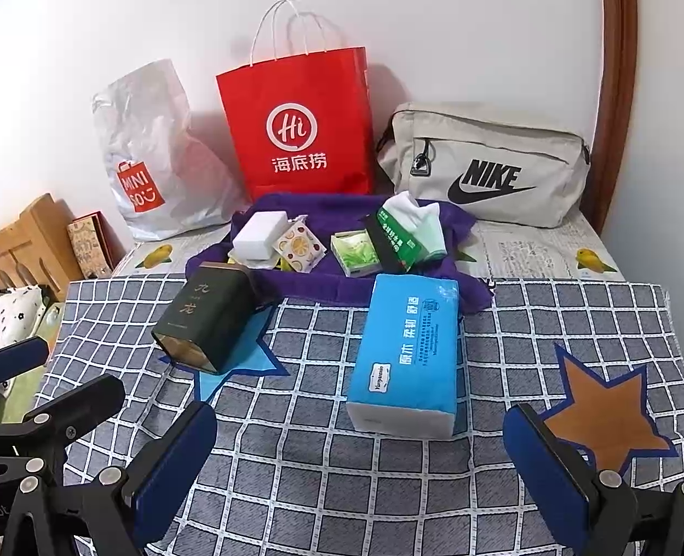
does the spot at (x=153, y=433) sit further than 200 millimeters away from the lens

Yes.

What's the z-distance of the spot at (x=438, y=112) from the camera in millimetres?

474 millimeters.

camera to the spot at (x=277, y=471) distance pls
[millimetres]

261 millimeters.

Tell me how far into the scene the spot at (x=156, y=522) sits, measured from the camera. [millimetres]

55 millimeters.

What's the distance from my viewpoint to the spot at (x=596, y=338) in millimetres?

312 millimeters.

